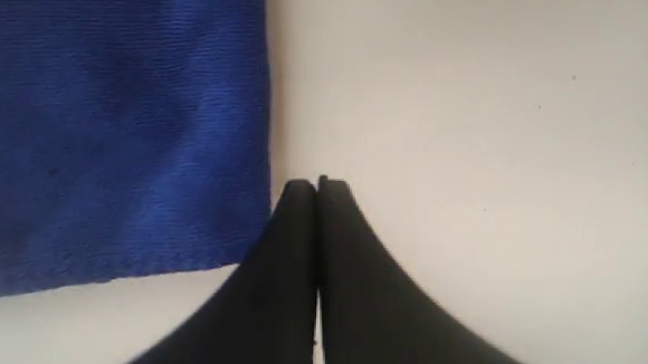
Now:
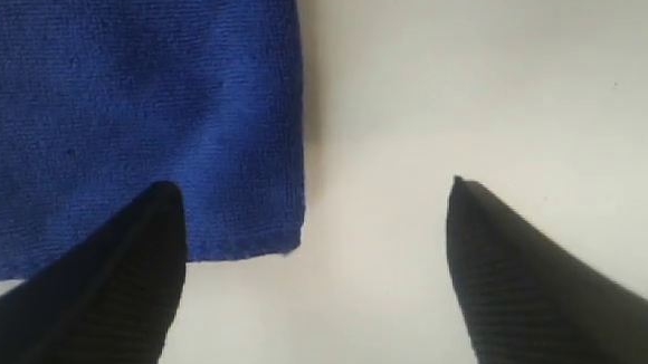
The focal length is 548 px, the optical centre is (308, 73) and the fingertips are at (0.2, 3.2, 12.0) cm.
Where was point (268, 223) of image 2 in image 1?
[237, 233]
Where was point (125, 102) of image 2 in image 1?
[109, 123]
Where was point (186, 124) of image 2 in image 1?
[164, 144]
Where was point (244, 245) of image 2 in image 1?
[216, 254]
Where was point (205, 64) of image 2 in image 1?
[183, 88]
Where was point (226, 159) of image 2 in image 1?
[200, 175]
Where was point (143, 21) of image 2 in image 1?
[129, 50]
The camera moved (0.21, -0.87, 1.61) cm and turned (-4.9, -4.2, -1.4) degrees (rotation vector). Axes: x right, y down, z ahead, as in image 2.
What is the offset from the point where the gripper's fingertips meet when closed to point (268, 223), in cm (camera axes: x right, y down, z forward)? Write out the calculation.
Same point in image 1: (237, 233)
Lens distortion: small
With the camera's turn undone = (237, 233) rotated by (4.9, 4.2, 1.4) degrees = (275, 181)
Shift in y = 181 - 223 = -42 px
Pixels from centre = 181 - 73 = 108 px
Depth = (focal length × move down - pixels from centre × move ahead) / shift = (548 × (-0.87) - 108 × 1.61) / (-42) = (-476.76 - 173.88) / (-42) = -650.64 / (-42) = 15.5 cm
Right of the camera = (x - centre x) × depth / focal length = (268 - 308) × 15.5 / 548 = -1.1 cm
Down from the camera = (y - centre y) × depth / focal length = (223 - 73) × 15.5 / 548 = 4.2 cm
Offset = (right, down, depth) - fingertips = (-1.1, 4.2, 15.5) - (0.2, 3.2, 12.0) = (-1.3, 1.0, 3.5) cm
If I closed now, would that point be between the fingertips? no
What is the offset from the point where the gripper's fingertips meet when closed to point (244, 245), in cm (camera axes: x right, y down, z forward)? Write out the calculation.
Same point in image 1: (216, 254)
Lens distortion: small
With the camera's turn undone = (216, 254) rotated by (4.9, 4.2, 1.4) degrees = (255, 200)
Shift in y = 200 - 245 = -45 px
Pixels from centre = 200 - 73 = 127 px
Depth = (focal length × move down - pixels from centre × move ahead) / shift = (548 × (-0.87) - 127 × 1.61) / (-45) = (-476.76 - 204.47) / (-45) = -681.23 / (-45) = 15.1 cm
Right of the camera = (x - centre x) × depth / focal length = (244 - 308) × 15.1 / 548 = -1.8 cm
Down from the camera = (y - centre y) × depth / focal length = (245 - 73) × 15.1 / 548 = 4.7 cm
Offset = (right, down, depth) - fingertips = (-1.8, 4.7, 15.1) - (0.2, 3.2, 12.0) = (-2.0, 1.5, 3.1) cm
If I closed now, would that point be between the fingertips? no
